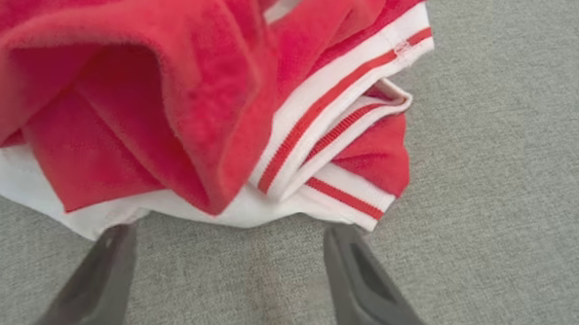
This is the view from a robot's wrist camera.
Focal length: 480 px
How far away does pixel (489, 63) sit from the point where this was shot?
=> ~21.3 centimeters.
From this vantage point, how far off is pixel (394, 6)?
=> ~15.0 centimeters.
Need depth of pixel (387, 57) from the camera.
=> ~14.5 centimeters.
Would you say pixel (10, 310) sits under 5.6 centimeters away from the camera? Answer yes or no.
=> No.
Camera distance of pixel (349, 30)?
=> ~13.8 centimeters.
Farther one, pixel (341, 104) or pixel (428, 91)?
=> Pixel (428, 91).
